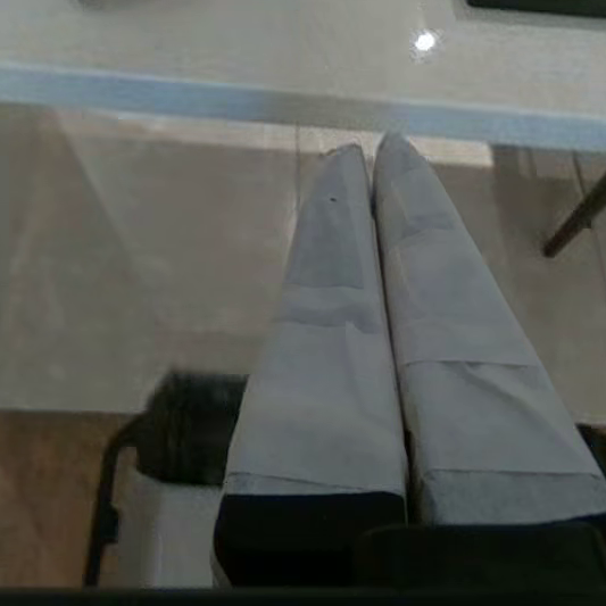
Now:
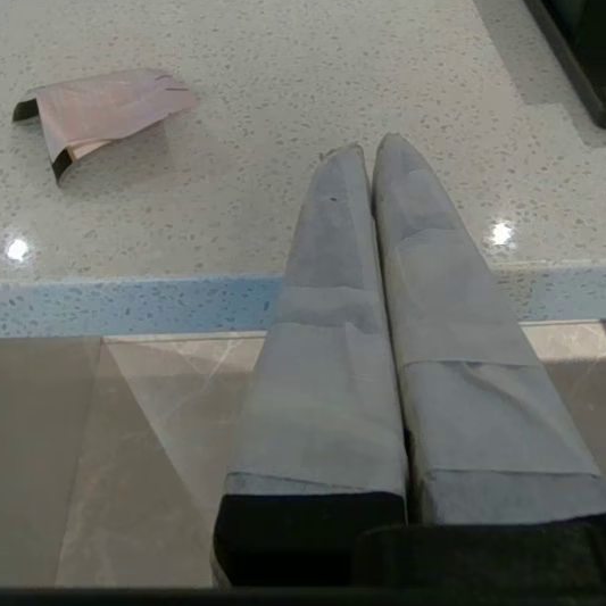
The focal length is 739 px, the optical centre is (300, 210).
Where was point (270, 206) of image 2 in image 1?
[230, 34]
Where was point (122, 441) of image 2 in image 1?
[62, 188]
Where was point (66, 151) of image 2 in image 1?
out of view
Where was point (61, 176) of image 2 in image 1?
out of view
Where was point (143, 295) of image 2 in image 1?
[141, 86]
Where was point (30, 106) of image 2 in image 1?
out of view
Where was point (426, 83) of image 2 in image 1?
out of view
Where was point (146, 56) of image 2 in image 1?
out of view
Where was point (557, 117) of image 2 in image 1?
out of view
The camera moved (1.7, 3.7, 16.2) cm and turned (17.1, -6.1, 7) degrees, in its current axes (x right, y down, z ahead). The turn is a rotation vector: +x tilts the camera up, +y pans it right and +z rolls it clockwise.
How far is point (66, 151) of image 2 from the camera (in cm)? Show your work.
Same point in image 1: out of view, so can't triangulate
Depth by eye ≈ 34.6 cm
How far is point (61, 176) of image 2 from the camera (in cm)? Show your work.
Same point in image 1: out of view, so can't triangulate
Depth by eye ≈ 34.9 cm
